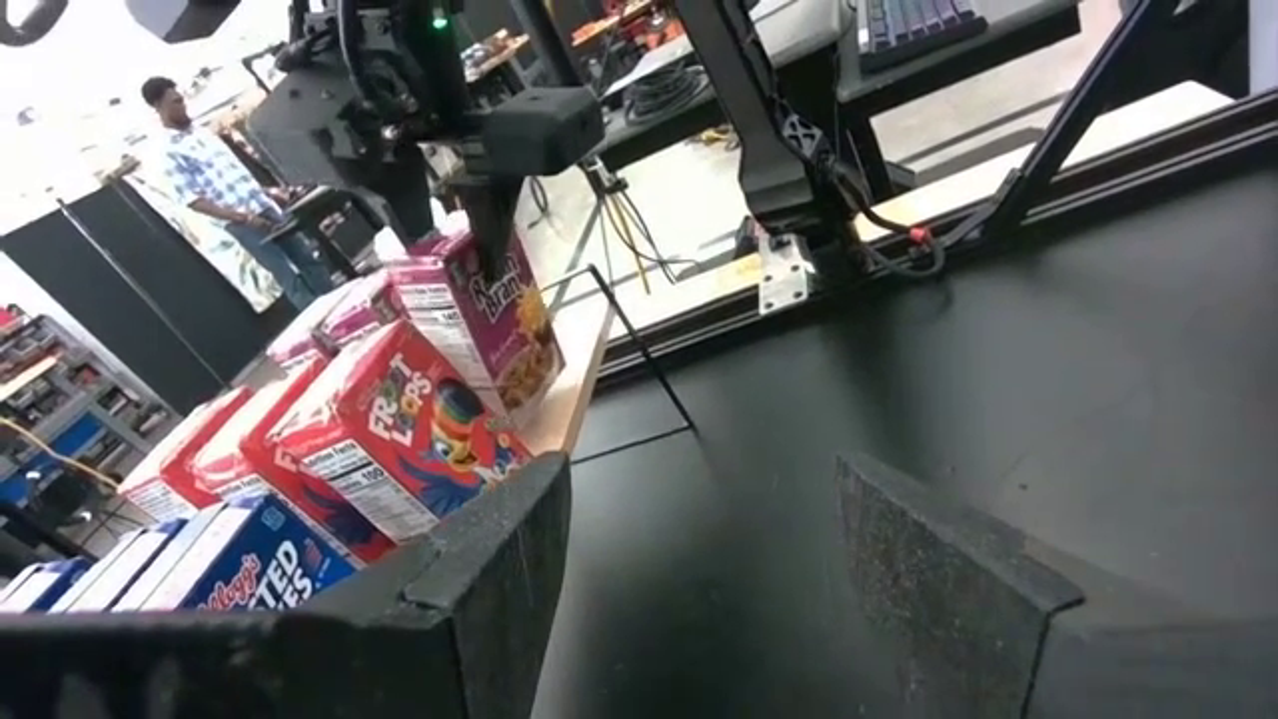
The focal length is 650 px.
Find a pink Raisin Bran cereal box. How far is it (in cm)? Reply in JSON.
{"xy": [482, 318], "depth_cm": 37.3}
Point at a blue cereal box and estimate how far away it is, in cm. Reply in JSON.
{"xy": [260, 562], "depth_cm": 22.0}
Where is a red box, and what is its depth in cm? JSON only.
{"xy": [162, 488], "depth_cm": 32.7}
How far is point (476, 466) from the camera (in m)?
0.33
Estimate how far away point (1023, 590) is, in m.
0.06
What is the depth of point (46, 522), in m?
2.99
